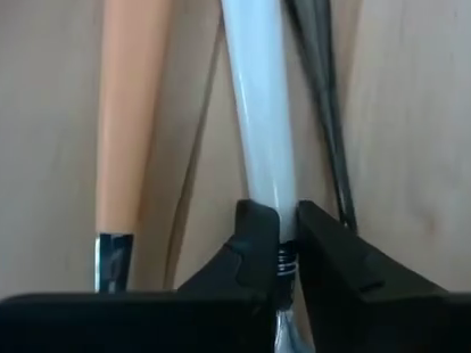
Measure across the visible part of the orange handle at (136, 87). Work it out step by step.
Actual size ~ 1.4 cm
Edges: (102, 85), (157, 89)
Apparent size = sqrt((157 - 102)**2 + (89 - 85)**2) = 55 px
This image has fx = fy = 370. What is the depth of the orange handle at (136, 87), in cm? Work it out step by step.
Distance from the camera = focal length * actual size / apparent size = 370 * 1.4 / 55 = 9.4 cm
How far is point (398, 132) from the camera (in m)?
0.120
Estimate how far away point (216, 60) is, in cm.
11.3
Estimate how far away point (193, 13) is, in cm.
11.3
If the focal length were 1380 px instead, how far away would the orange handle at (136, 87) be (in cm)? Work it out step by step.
Distance from the camera = focal length * actual size / apparent size = 1380 * 1.4 / 55 = 35.1 cm
